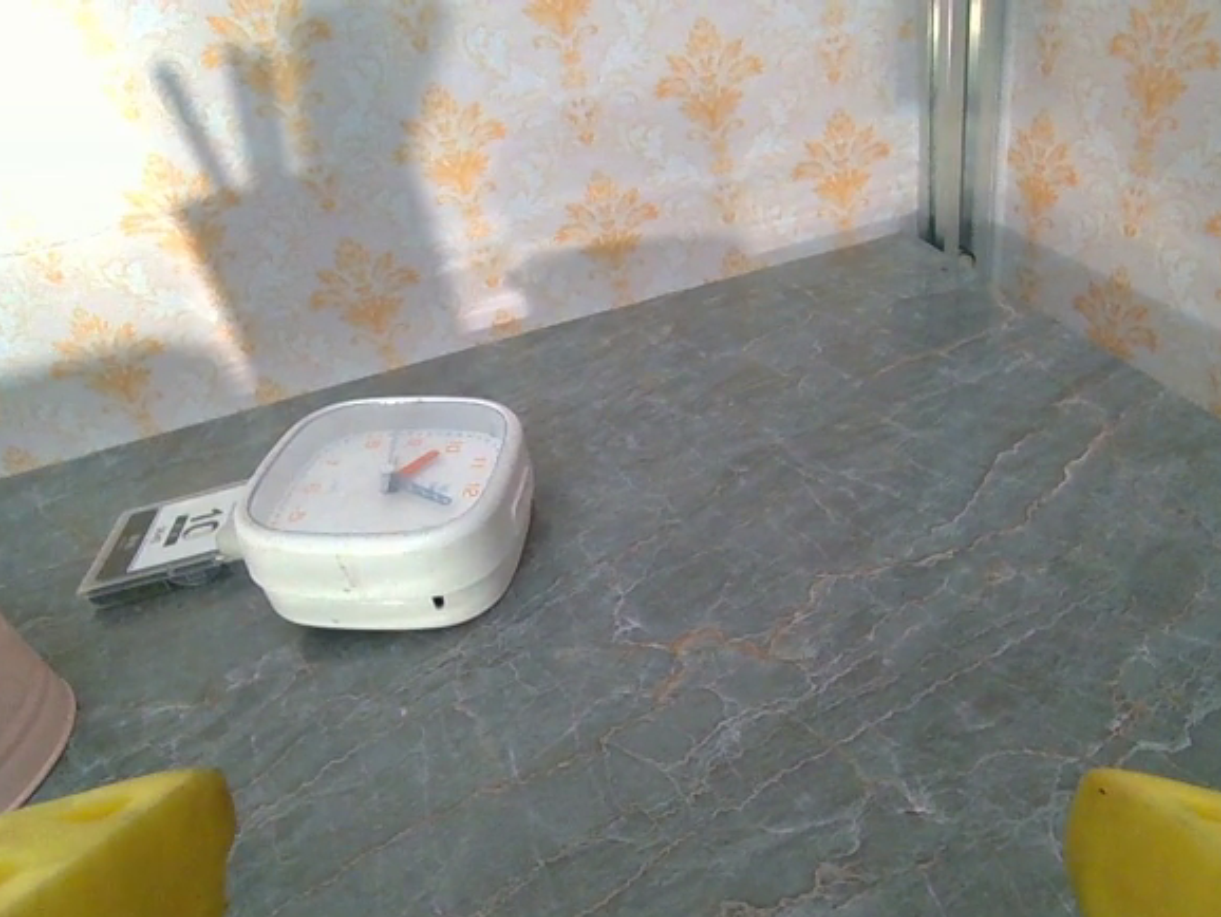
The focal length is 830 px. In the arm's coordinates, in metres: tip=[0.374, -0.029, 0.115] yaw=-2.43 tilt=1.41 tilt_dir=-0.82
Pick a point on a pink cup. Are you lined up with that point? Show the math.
Pink cup: pixel (1, 721)
Spot straight below the gripper: below the image
Gap right in the image ≈ -0.213 m
Gap up in the image ≈ 0.104 m
Image right, in the arm's axes = (cos(yaw), sin(yaw)) = (cos(-2.43), sin(-2.43)) = (-0.757, -0.653)
Image up, in the arm's axes = (-sin(yaw), cos(yaw)) = (0.653, -0.757)
Move = gap right × image right + gap up × image up = -0.213 × (-0.757, -0.653) + 0.104 × (0.653, -0.757) = (0.229, 0.060) m
Goal = tip + move = (0.374, -0.029) + (0.229, 0.060) = (0.603, 0.031) m
Distance to move = √(0.229² + 0.060²) = 0.237 m
Lined up (within 0.02 m)? 0.237 ≥ 0.02, so no
